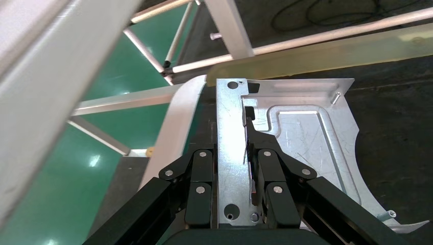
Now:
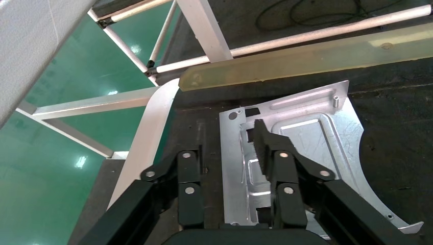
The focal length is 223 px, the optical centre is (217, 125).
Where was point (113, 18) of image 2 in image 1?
[133, 20]
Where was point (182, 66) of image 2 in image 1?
[199, 65]
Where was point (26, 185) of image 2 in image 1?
[48, 179]
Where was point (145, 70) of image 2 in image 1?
[161, 70]
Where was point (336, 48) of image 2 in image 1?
[363, 44]
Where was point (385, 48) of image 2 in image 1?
[416, 42]
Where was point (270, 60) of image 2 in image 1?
[296, 56]
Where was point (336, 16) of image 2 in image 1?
[354, 15]
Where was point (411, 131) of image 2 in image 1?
out of view
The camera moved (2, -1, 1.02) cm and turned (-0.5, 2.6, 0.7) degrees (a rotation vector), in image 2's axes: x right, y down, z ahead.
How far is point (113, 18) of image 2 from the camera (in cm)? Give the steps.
In image 1: (133, 20)
Lens distortion: small
Corrected for the turn = (133, 20) rotated by (0.5, -2.6, -0.7) degrees = (120, 17)
Parallax in x = 120 - 113 = 7 px, too small to triangulate
Depth by eye ≈ 82.3 cm
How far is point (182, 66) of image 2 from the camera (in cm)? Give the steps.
In image 1: (199, 65)
Lens distortion: small
Corrected for the turn = (199, 65) rotated by (0.5, -2.6, -0.7) degrees = (188, 63)
Parallax in x = 188 - 182 = 6 px, too small to triangulate
Depth by eye ≈ 105.2 cm
